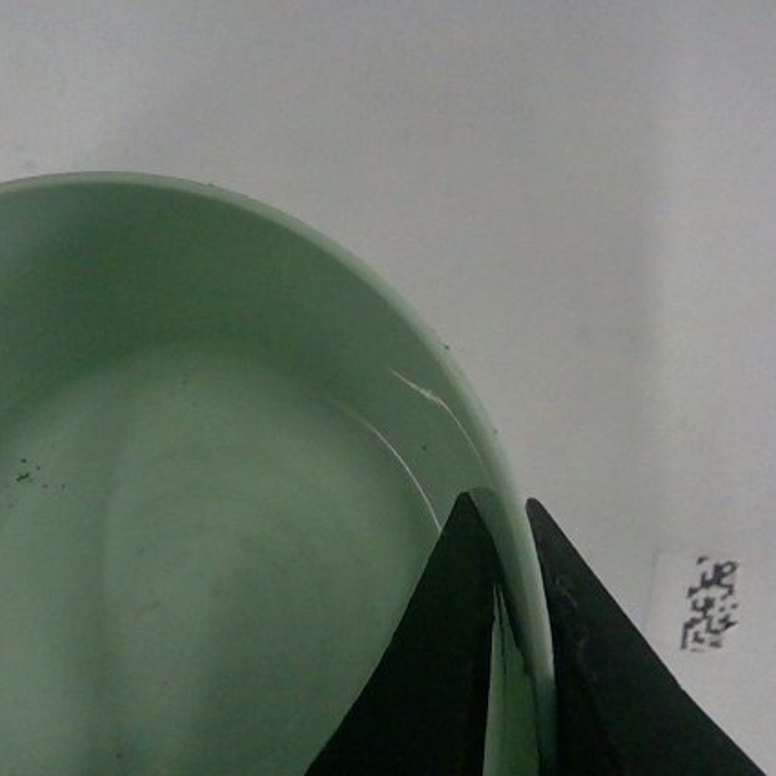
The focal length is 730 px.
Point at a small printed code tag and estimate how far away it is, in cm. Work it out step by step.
Position in the image: (693, 616)
Endpoints: (691, 651), (695, 558)
Apparent size = sqrt((695 - 691)^2 + (651 - 558)^2) = 93 px
Physical size: about 1.8 cm
Depth = focal length * physical size / apparent size = 730 * 1.8 / 93 = 14.1 cm
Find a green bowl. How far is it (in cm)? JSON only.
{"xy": [157, 452], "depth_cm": 12.5}
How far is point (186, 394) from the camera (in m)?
0.126
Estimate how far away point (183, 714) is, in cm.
11.6
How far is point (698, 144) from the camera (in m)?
0.183
